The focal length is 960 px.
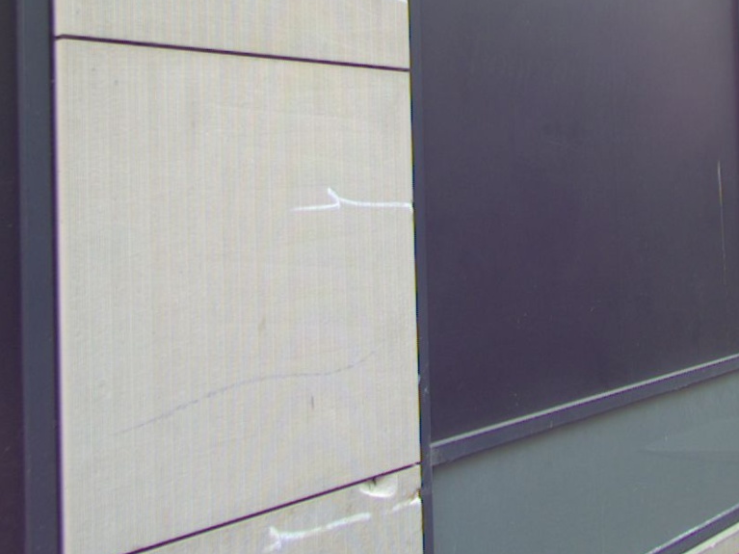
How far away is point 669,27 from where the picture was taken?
341cm

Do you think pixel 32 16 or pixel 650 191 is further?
pixel 650 191

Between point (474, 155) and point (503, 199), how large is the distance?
0.18m

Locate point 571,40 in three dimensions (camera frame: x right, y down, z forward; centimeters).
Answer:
(67, -75, 305)

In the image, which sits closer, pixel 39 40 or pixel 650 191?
pixel 39 40

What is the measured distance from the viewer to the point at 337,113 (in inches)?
94.4

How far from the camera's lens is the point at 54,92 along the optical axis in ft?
6.33

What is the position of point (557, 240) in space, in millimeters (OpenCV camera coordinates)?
(607, -114, 3029)

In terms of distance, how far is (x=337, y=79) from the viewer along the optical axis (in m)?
2.39

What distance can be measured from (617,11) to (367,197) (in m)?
1.32

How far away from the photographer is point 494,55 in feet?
9.25

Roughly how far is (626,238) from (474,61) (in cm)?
90

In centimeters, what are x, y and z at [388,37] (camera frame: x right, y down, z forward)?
(5, -61, 247)

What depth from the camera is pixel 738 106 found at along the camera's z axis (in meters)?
3.82

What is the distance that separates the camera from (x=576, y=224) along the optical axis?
3084 millimetres

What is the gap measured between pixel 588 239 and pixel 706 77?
0.97 meters

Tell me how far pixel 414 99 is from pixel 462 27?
1.09 ft

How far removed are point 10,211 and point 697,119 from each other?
104 inches

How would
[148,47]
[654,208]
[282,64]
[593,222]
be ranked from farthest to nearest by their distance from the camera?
[654,208]
[593,222]
[282,64]
[148,47]

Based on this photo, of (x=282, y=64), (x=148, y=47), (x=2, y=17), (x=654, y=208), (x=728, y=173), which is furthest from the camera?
(x=728, y=173)

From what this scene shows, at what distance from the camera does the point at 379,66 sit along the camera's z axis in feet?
8.08

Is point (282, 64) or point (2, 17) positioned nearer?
point (2, 17)

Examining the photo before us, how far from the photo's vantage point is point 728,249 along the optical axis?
371 centimetres
